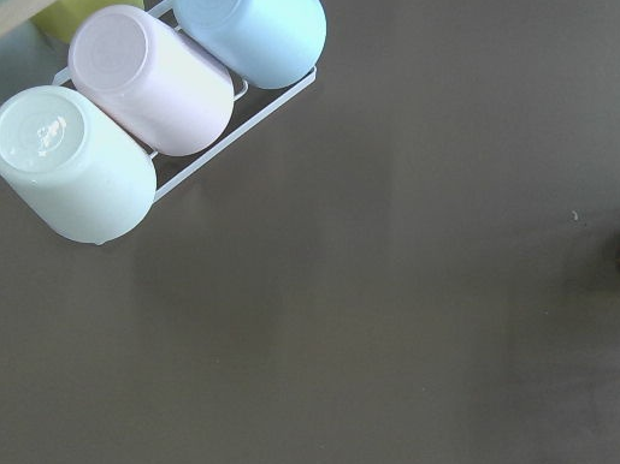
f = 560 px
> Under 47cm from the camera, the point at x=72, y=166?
yes
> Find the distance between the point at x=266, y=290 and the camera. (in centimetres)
44.3
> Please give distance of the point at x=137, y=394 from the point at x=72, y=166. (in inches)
7.9
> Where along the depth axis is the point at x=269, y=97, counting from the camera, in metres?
0.479
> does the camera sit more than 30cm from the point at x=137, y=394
yes
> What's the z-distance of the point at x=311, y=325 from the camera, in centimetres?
43.8
